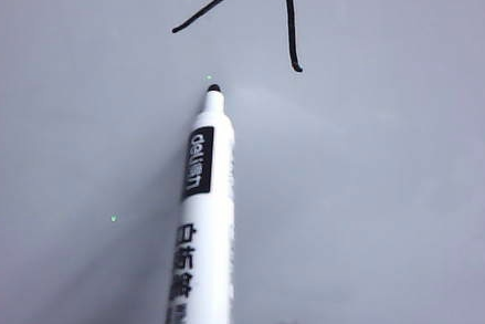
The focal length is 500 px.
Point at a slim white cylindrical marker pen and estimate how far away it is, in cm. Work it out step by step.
Location: (197, 260)
Opposite edges: (174, 254), (232, 262)
Size in the image = sqrt((232 - 174)**2 + (262 - 254)**2) = 59 px
Actual size ~ 1.4 cm
Distance from the camera = focal length * actual size / size in the image = 500 * 1.4 / 59 = 11.9 cm
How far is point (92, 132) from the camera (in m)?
0.196
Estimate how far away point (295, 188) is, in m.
0.182
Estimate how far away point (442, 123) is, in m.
0.162
